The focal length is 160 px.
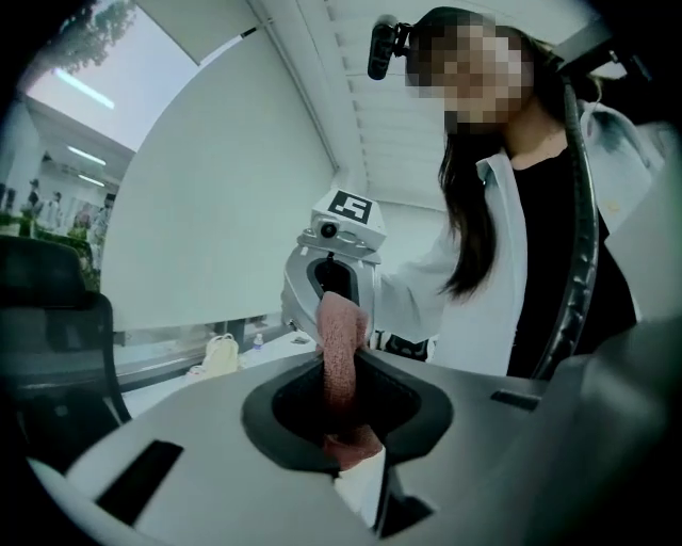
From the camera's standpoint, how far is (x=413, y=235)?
8.179ft

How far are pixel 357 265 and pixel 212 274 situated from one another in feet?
2.860

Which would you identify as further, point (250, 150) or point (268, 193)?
point (268, 193)

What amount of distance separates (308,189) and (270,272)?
85.7 cm

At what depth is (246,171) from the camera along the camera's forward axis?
0.765m

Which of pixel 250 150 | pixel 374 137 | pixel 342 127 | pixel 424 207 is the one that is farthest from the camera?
pixel 424 207

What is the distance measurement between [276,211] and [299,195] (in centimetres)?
33.2

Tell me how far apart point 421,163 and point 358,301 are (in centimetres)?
253.9

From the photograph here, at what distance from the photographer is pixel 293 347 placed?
1.462 meters

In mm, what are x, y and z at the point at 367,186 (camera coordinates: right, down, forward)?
(457, -1482, 2521)

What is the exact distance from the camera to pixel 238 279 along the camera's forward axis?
882 millimetres

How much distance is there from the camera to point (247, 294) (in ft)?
3.192

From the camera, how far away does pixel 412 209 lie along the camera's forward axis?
8.469 ft

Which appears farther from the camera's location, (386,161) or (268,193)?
(386,161)

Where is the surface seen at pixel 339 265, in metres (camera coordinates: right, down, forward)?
(-0.001, -0.009, 0.171)

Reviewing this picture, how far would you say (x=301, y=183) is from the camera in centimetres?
127.6

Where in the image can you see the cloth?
[342,351]

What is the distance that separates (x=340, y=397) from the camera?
82mm
